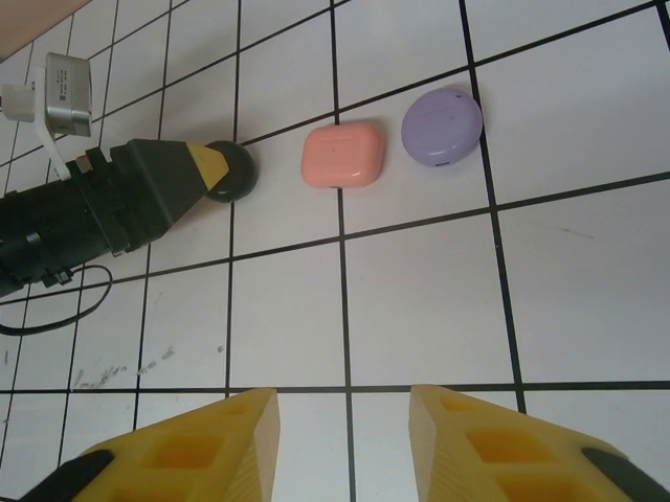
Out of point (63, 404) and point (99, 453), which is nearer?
point (99, 453)

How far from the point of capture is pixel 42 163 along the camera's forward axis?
20.39 inches

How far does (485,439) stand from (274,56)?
14.27 inches

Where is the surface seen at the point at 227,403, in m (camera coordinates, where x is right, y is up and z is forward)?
(-0.021, -0.029, 0.081)

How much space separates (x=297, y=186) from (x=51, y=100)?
0.538ft

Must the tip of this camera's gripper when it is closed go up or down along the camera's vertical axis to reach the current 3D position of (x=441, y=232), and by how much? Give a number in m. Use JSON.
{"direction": "up", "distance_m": 0.048}

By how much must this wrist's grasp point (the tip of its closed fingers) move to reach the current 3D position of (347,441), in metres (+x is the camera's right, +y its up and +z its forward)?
(0.005, -0.080, 0.159)

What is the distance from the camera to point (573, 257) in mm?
217

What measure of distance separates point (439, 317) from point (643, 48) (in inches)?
7.25

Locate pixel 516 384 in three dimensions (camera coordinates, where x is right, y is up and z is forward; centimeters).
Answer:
(9.6, -6.8, 21.6)

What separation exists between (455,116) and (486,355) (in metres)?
0.139

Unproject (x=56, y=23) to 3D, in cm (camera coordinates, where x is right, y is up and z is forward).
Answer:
(-40.7, 33.9, 59.8)

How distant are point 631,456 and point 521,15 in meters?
0.256

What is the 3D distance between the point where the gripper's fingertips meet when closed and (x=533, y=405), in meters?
0.160

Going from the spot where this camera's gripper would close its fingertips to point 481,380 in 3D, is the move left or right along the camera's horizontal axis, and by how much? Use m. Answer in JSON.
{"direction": "right", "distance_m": 0.078}

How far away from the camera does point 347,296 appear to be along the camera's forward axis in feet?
0.900

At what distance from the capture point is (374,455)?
24.3 cm

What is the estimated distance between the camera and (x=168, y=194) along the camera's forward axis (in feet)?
0.865

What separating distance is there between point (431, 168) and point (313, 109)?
4.53 inches

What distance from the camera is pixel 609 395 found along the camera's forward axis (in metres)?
0.196

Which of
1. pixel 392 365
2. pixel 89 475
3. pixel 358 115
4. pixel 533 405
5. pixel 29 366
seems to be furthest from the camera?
pixel 29 366

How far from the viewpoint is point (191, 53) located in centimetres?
41.8

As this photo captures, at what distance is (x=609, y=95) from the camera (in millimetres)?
225

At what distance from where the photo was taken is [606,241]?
0.693ft

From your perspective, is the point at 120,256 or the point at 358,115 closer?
the point at 358,115

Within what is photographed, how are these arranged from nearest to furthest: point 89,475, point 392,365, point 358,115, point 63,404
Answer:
point 89,475 < point 392,365 < point 358,115 < point 63,404

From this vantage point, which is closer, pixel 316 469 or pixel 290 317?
pixel 316 469
